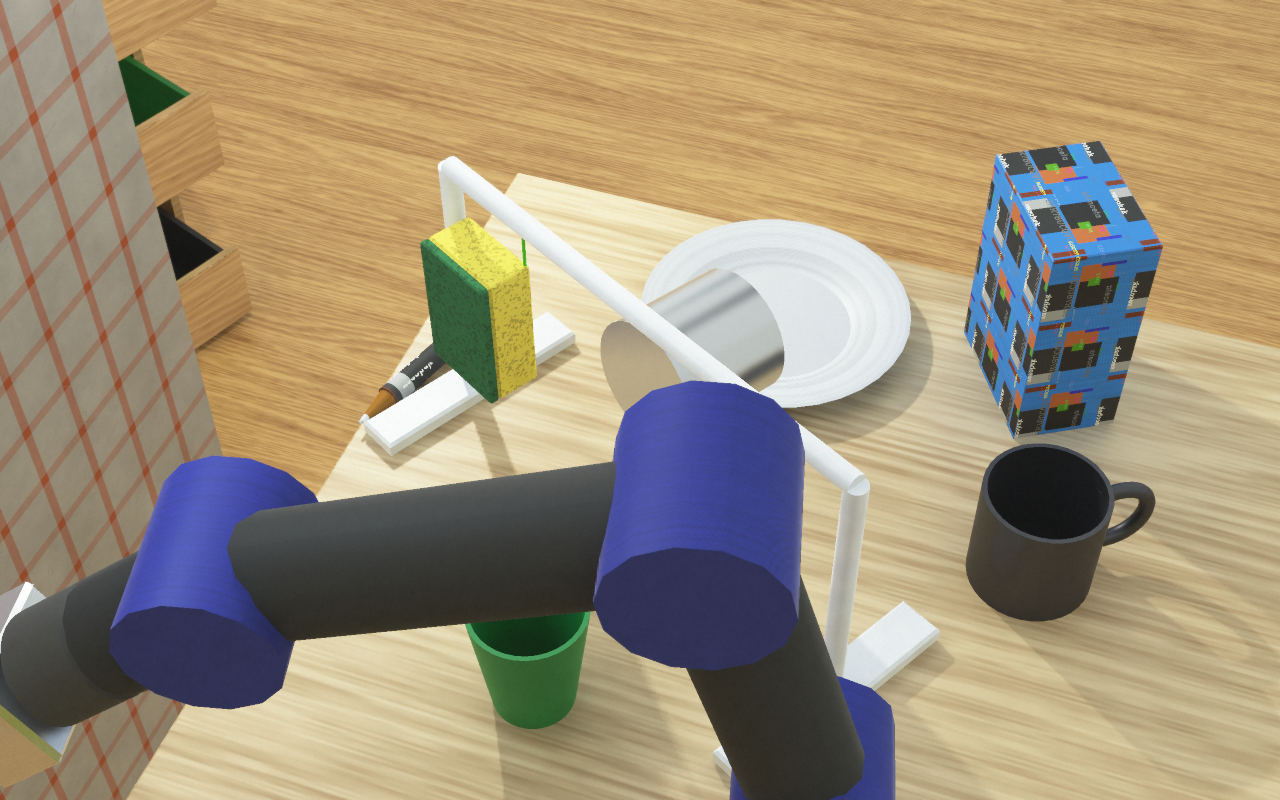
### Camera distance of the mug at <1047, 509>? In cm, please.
roughly 112.2 cm

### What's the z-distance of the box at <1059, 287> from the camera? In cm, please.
roughly 108.9 cm

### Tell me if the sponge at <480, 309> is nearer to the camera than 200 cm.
yes

